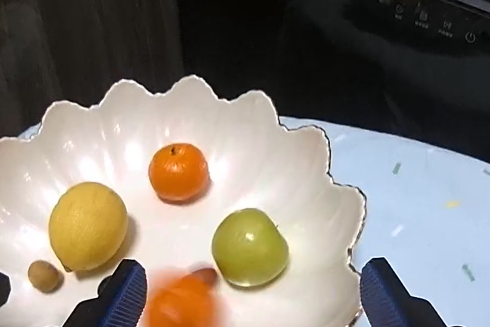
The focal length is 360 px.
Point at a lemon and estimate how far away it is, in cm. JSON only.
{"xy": [87, 225], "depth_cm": 20.6}
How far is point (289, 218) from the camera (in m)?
0.25
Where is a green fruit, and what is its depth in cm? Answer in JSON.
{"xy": [250, 246], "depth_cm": 20.3}
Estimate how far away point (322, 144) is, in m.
0.24
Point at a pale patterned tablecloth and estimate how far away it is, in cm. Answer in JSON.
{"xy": [451, 221], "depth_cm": 26.6}
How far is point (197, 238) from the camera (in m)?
0.26
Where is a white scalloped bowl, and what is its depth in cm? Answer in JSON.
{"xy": [25, 149], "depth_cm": 25.3}
